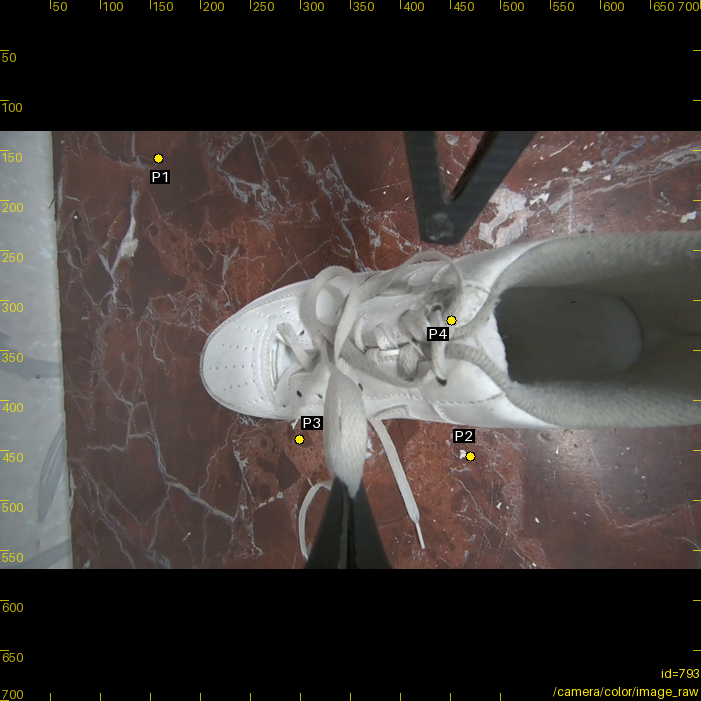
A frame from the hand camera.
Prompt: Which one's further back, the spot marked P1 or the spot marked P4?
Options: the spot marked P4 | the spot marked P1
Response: the spot marked P1

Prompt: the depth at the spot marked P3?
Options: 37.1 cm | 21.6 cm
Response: 21.6 cm

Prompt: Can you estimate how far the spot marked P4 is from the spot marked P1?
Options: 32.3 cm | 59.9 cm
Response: 32.3 cm

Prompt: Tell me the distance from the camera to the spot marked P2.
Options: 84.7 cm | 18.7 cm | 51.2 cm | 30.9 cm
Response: 18.7 cm

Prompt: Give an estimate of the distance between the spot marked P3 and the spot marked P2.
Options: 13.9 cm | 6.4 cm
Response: 13.9 cm

